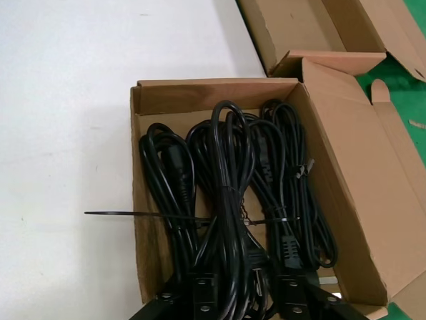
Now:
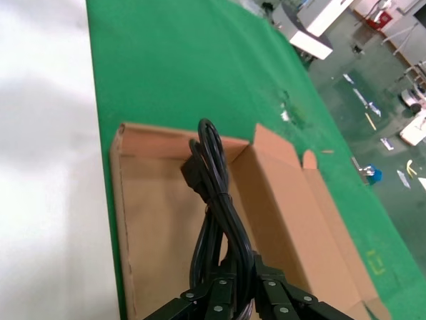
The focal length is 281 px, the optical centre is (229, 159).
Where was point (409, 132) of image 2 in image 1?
out of view
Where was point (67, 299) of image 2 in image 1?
[222, 26]
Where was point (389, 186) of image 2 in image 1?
out of view
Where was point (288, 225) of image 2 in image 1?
out of view
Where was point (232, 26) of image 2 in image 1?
out of view
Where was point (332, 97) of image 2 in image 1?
out of view
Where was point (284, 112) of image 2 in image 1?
out of view
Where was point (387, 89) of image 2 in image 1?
out of view
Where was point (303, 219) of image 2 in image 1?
[372, 2]
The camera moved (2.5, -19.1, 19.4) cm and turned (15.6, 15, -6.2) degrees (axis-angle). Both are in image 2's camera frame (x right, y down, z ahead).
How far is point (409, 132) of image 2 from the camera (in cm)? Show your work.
In image 1: out of view, so can't triangulate
Depth by eye ~ 350.9 cm
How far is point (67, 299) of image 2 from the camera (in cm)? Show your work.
In image 1: (222, 26)
Lens distortion: small
Corrected for the turn = (222, 26) rotated by (-15.6, -15, 6.2) degrees = (160, 104)
Disparity in y = 104 - 299 = -195 px
Pixels from centre = 104 - 159 = -55 px
Depth = (focal length * move down - pixels from centre * move ahead) / disparity = (281 * (-19.1) - (-55) * 19.4) / (-195) = (-5367.1 - (-1067)) / (-195) = -4300.1 / (-195) = 22.1 cm
